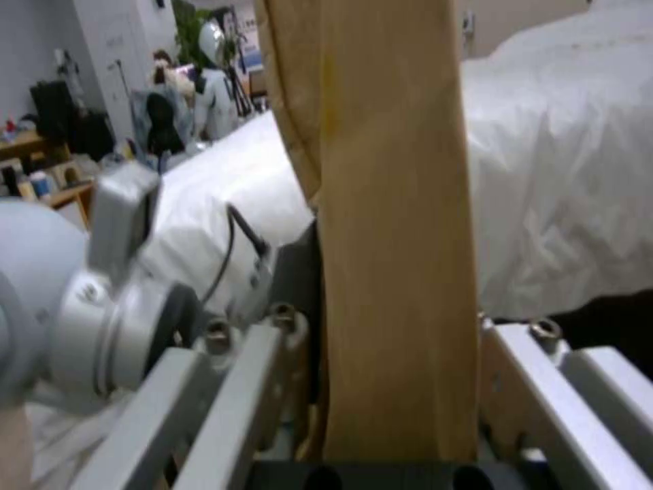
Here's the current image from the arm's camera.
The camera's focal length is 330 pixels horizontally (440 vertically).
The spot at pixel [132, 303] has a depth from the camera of 0.226m.
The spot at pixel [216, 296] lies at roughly 0.473m from the camera.
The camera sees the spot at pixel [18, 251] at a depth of 0.204m.
